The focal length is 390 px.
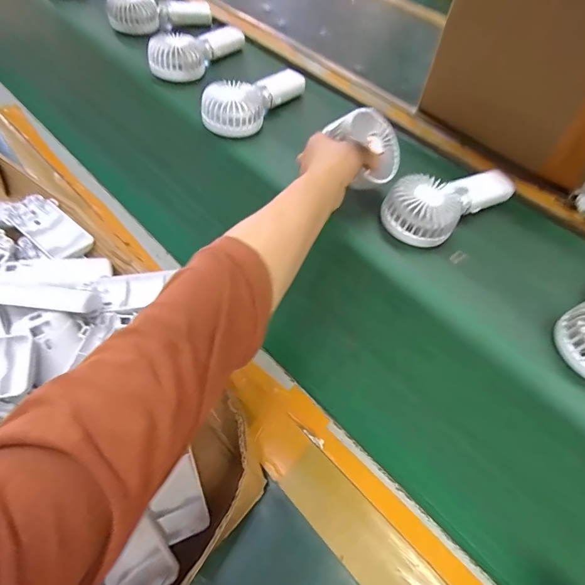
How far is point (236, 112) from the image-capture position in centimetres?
53.1

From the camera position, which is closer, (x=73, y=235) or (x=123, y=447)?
(x=123, y=447)

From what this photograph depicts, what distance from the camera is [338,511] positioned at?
29.8 centimetres

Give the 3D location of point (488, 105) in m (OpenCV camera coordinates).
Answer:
(0.272, -0.260, 0.536)

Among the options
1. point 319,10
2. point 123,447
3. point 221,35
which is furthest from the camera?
point 319,10

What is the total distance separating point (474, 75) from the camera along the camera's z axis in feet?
1.749

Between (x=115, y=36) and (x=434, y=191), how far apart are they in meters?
0.679

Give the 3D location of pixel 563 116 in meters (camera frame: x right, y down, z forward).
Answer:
(0.330, -0.215, 0.472)

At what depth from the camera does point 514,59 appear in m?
0.491

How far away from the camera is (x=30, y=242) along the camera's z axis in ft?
1.314

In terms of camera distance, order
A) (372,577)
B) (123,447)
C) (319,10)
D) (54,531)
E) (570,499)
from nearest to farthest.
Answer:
1. (54,531)
2. (123,447)
3. (372,577)
4. (570,499)
5. (319,10)

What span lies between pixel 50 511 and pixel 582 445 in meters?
0.383

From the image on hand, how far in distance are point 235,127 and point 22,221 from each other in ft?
0.963

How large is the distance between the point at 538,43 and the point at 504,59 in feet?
0.132

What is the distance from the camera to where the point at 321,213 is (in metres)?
0.352

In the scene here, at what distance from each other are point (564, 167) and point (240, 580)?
571 mm

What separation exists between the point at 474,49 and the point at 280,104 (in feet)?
0.901

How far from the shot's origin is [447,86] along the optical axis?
1.849 feet

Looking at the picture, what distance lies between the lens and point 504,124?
1.739 feet

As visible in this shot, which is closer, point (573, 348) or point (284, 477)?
point (284, 477)

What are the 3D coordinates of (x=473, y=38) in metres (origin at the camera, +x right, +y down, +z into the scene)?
(0.240, -0.336, 0.512)

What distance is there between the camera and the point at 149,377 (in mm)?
196

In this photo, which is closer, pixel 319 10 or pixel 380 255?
pixel 380 255
